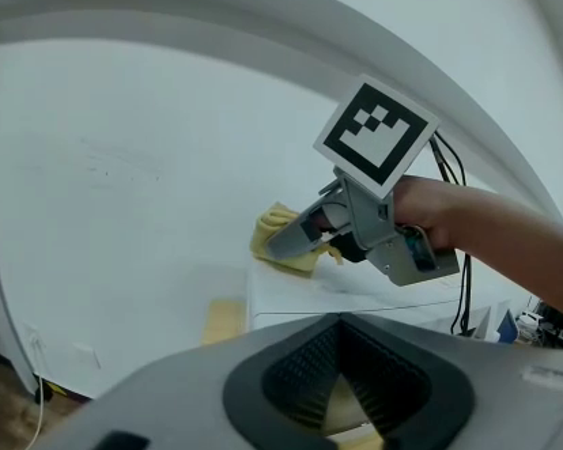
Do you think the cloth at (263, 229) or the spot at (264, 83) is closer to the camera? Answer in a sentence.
Between the cloth at (263, 229) and the spot at (264, 83), the one more in the foreground is the cloth at (263, 229).
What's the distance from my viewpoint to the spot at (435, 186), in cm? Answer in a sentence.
From where the picture was taken, the spot at (435, 186) is about 13.1 cm away.
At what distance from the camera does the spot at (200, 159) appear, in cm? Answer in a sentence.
The camera sees the spot at (200, 159) at a depth of 49.0 cm.
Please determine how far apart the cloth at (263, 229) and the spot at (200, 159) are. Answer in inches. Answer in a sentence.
distance from the cloth at (263, 229) to the spot at (200, 159) is roughly 14.5 in
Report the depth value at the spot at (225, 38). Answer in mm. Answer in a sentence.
Relative to the camera, the spot at (225, 38) sits at a depth of 418 mm.
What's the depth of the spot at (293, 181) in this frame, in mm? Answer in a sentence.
The spot at (293, 181) has a depth from the camera of 534 mm.
